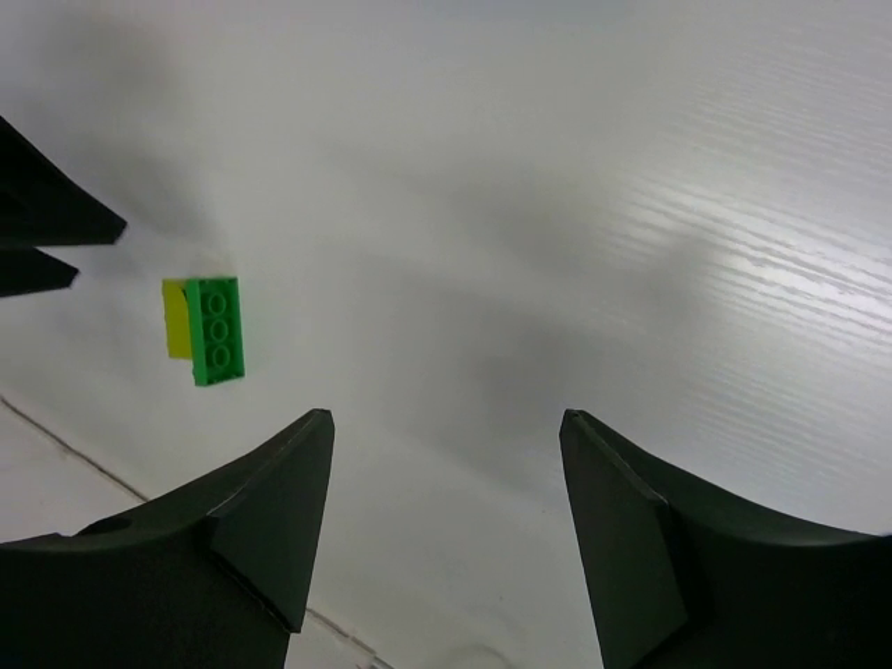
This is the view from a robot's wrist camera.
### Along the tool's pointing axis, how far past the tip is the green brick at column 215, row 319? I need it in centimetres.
14.3 centimetres.

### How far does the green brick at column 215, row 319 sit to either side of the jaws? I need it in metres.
0.139 metres left.

